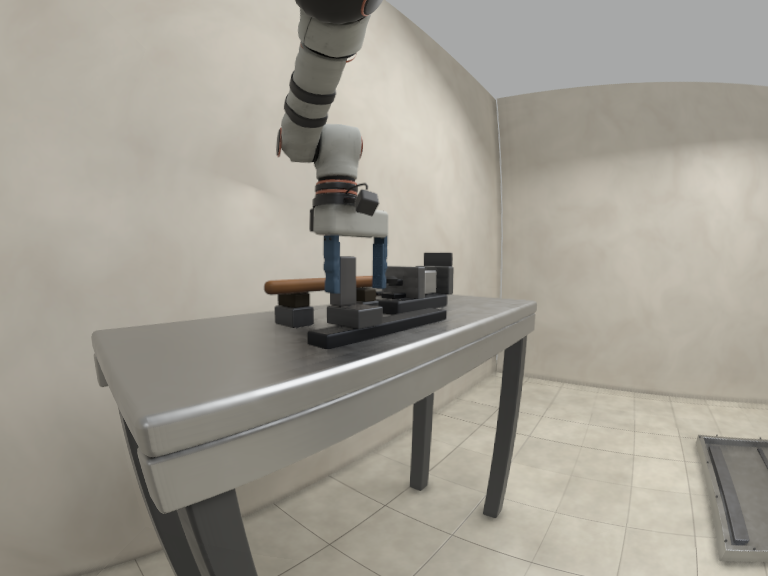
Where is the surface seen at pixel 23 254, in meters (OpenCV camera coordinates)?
(-0.868, -0.081, 0.528)

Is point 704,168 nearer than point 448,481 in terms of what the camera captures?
No

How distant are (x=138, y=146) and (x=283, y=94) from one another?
567 mm

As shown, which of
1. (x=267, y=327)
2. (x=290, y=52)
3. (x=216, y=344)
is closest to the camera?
(x=216, y=344)

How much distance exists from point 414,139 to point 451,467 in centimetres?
165.1

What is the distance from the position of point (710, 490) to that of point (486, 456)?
3.690ft

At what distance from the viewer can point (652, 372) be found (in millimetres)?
2046

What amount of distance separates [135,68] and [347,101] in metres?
0.884

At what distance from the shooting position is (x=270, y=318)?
695 mm

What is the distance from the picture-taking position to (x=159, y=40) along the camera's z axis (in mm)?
717

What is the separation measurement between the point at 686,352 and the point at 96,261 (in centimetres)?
321.2

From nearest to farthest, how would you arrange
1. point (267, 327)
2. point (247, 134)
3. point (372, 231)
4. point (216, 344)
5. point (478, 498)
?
point (216, 344) → point (372, 231) → point (267, 327) → point (247, 134) → point (478, 498)

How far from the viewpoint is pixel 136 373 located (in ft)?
1.014

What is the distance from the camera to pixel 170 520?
0.514 metres

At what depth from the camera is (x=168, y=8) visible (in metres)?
0.704

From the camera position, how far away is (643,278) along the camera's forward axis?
2.086 metres

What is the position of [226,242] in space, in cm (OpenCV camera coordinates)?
(-48.4, -14.0, 100.5)

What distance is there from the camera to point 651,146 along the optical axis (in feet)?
6.367

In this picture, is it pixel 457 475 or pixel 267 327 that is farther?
pixel 457 475

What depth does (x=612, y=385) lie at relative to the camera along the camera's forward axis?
2.249 metres

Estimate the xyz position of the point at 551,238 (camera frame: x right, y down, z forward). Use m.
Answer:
(1.309, -0.387, 2.528)

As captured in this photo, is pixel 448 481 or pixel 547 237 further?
pixel 547 237

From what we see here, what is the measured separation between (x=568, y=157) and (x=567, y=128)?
24.8 centimetres
